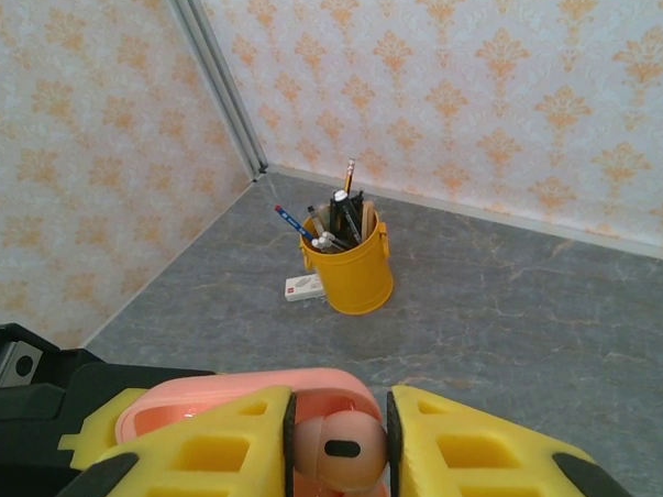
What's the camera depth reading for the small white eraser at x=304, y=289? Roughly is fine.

59 cm

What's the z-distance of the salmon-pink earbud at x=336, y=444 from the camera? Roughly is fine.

9 cm

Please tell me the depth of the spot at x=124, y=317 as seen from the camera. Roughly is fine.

67 cm

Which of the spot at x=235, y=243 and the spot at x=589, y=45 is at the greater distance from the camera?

The spot at x=235, y=243

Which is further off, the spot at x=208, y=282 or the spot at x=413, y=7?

The spot at x=208, y=282

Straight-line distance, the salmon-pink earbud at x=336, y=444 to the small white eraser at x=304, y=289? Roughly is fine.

51 cm

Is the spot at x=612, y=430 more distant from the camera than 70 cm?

No

